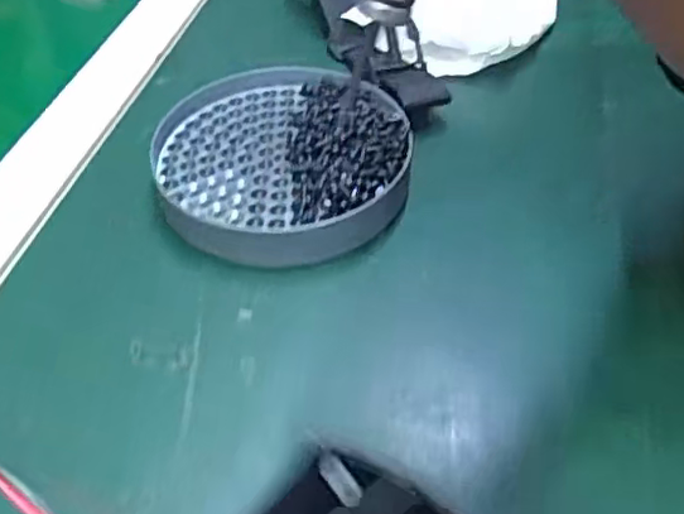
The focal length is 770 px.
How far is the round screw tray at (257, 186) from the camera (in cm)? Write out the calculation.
Edge pixels: (151, 163), (412, 163)
Actual size ≈ 11.7 cm
Apparent size = 412 - 151 = 261 px
Distance = focal length × actual size / apparent size = 770 × 11.7 / 261 = 34.5 cm
